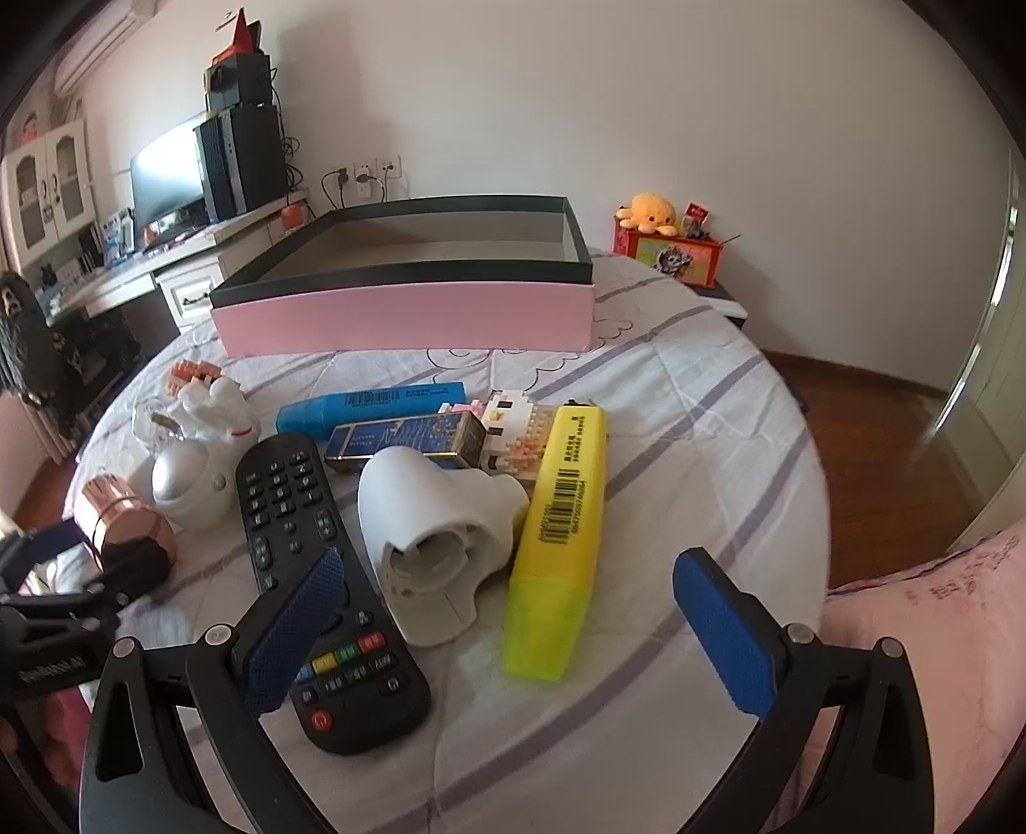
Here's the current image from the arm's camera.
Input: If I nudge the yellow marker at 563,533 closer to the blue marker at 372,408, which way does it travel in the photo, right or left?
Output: left
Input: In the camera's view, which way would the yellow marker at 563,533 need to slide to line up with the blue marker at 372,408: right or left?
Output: left
